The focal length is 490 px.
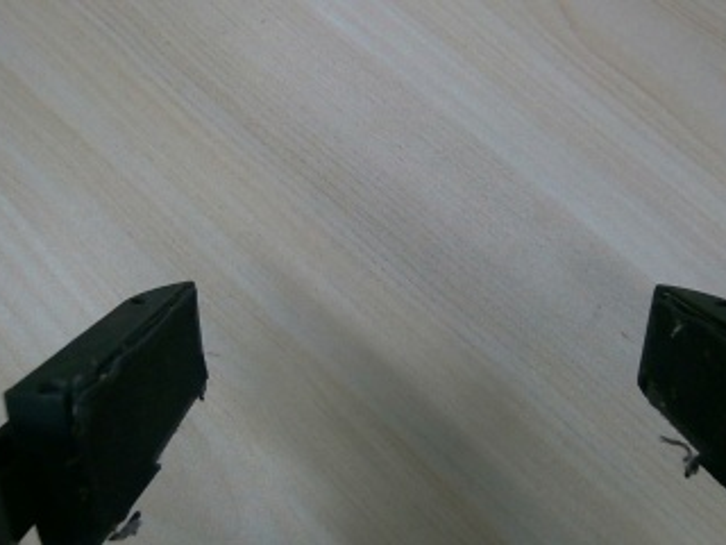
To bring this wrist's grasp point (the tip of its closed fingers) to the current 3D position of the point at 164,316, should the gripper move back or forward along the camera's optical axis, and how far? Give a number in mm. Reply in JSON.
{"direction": "back", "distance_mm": 34}

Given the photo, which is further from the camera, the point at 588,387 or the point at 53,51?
the point at 53,51

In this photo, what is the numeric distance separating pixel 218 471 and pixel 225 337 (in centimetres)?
3.5

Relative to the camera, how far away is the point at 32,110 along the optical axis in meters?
0.156

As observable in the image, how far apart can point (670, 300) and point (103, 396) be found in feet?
0.285

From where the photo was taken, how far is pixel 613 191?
0.472ft

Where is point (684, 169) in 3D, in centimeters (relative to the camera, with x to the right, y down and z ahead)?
(9.7, -3.1, 14.4)

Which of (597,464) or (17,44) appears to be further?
(17,44)

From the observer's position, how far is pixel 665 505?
0.124 metres

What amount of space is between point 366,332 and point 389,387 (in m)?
0.016

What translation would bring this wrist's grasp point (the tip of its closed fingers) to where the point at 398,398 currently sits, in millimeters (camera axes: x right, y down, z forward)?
(-3, 28, 21)

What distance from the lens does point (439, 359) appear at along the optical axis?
0.135 m

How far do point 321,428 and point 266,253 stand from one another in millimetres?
51

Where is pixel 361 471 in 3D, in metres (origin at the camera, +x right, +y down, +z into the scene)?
(0.000, 0.052, 0.129)

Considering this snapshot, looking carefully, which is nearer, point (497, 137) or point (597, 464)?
point (597, 464)

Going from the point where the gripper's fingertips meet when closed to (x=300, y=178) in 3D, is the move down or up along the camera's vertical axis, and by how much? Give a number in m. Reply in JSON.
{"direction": "up", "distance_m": 0.035}

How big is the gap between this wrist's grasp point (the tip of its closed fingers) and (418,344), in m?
0.028

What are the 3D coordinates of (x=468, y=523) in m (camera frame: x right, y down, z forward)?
(0.027, 0.064, 0.125)

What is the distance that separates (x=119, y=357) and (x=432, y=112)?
4.63 inches

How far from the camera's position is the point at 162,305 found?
0.080 m

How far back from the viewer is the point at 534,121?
0.150 meters

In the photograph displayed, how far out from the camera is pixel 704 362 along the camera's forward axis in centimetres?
7.3

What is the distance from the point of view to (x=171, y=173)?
0.150 metres

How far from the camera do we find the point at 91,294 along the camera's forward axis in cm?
14.3
